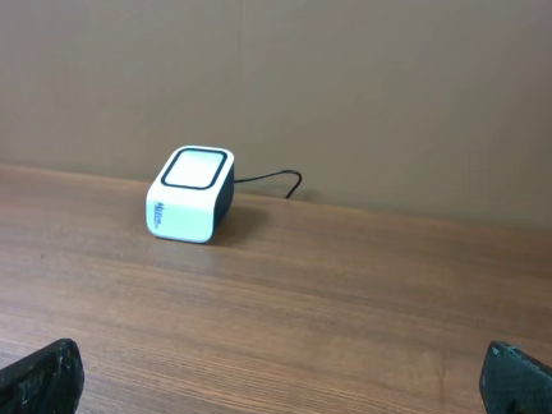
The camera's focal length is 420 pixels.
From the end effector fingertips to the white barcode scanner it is 43.6 cm.
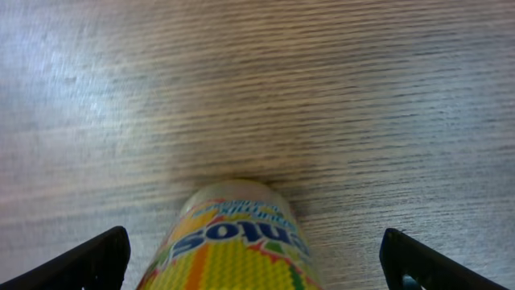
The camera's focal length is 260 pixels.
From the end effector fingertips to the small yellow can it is 3.3 cm.
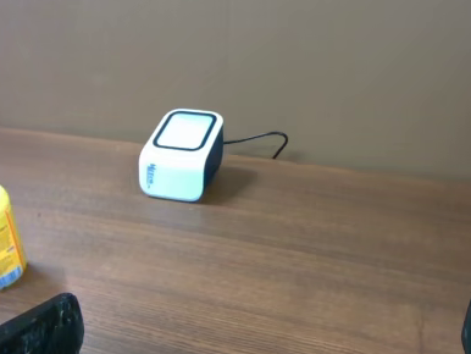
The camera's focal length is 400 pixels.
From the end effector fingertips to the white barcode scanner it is 43.0 cm.
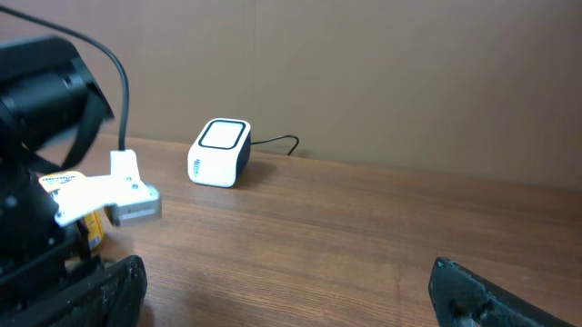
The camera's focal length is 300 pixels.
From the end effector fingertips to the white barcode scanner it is 43.1 cm.
